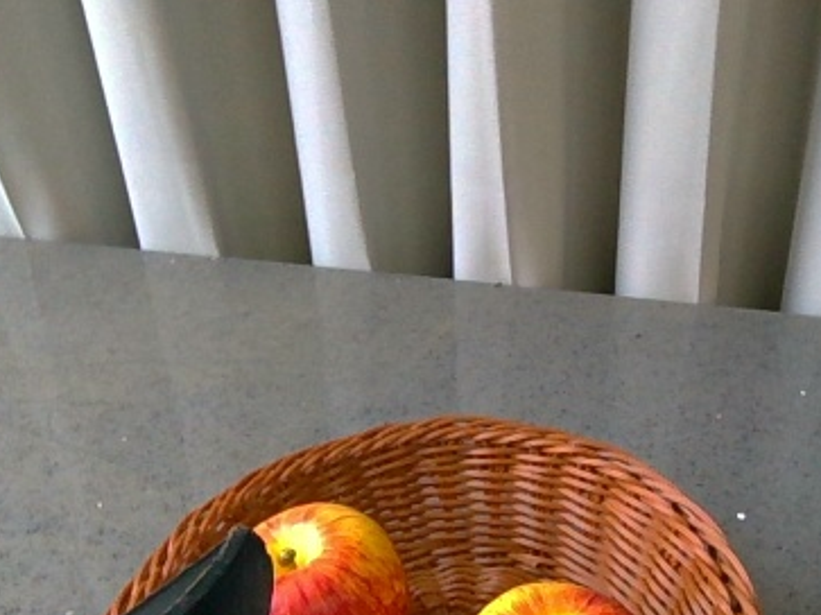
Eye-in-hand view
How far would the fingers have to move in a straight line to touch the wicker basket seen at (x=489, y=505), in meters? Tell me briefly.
0.322 m in a straight line.

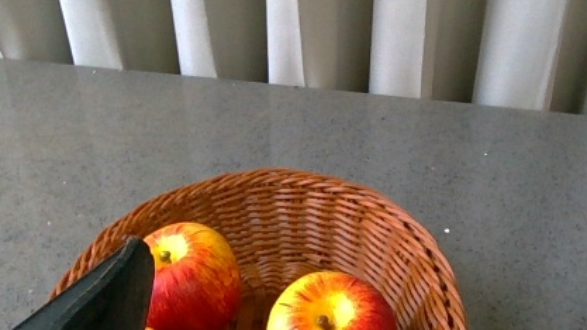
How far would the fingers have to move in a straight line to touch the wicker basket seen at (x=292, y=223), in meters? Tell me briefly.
0.323 m in a straight line.

